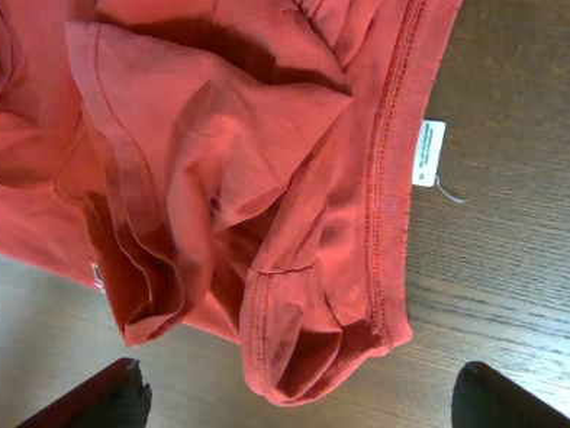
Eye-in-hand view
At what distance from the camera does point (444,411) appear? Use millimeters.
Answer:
279
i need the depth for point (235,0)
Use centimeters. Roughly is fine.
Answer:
20
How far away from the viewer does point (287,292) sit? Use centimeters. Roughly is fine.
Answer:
24
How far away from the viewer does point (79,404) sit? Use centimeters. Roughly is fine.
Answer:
7
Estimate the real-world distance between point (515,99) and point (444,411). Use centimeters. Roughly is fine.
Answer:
18
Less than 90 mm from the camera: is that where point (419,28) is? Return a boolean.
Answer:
false
